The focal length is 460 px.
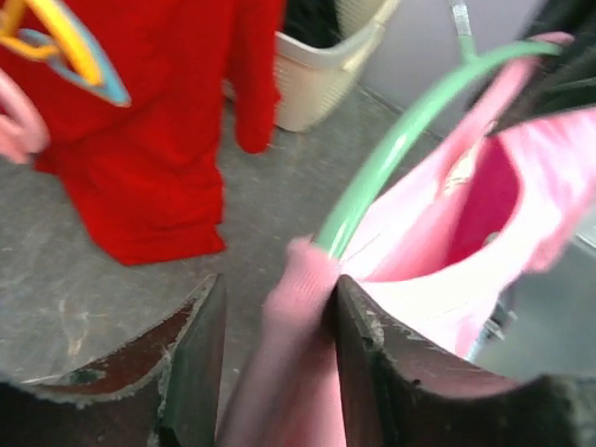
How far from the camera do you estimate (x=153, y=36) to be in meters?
0.496

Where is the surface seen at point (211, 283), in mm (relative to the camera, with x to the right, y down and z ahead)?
(-25, 17, 133)

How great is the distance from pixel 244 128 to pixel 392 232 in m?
0.483

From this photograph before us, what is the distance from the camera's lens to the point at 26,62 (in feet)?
1.719

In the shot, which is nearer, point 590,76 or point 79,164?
point 590,76

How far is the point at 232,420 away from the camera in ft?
0.406

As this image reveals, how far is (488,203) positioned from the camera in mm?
259

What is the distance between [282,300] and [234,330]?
52.6 cm

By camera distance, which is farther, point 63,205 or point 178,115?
point 63,205

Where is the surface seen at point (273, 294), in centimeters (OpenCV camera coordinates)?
(-0.7, 2.0, 13.1)

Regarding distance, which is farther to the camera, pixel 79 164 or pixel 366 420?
pixel 79 164

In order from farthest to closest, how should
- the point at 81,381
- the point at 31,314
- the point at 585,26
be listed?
the point at 31,314 > the point at 585,26 > the point at 81,381

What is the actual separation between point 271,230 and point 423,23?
0.447 metres

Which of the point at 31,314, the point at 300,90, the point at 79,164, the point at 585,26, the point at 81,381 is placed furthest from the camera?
the point at 300,90

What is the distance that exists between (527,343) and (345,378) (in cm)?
69.6

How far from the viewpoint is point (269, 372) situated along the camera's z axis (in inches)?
4.92

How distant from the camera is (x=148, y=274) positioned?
0.647m

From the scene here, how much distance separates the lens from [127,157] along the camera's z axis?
0.680 m

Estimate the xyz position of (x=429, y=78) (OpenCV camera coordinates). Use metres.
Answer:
(0.245, -0.269, 0.865)

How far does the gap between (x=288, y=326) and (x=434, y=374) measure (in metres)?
0.059

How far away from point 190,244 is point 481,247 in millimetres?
500

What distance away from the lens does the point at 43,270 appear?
62.1 cm

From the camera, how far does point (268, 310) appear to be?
0.420ft
